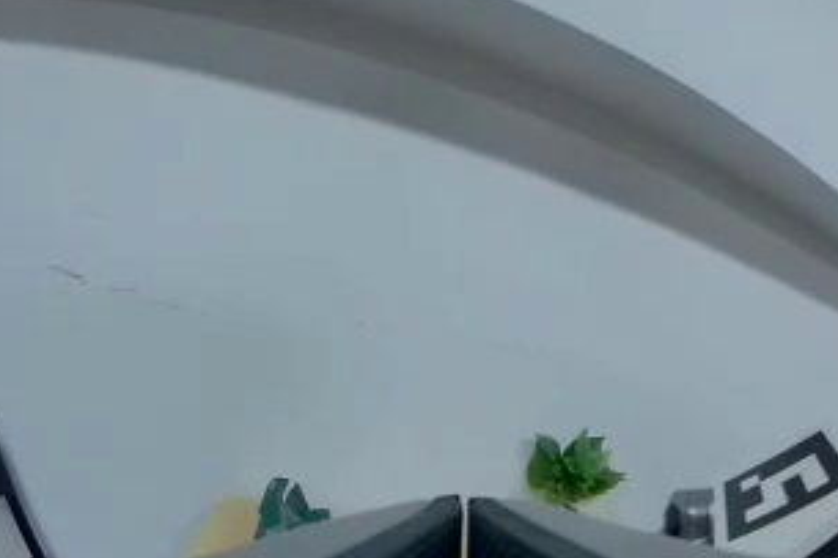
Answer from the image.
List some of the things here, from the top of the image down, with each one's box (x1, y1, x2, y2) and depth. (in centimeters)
green plant: [528, 429, 626, 509]; 65.5 cm
dark green object: [256, 478, 330, 539]; 43.2 cm

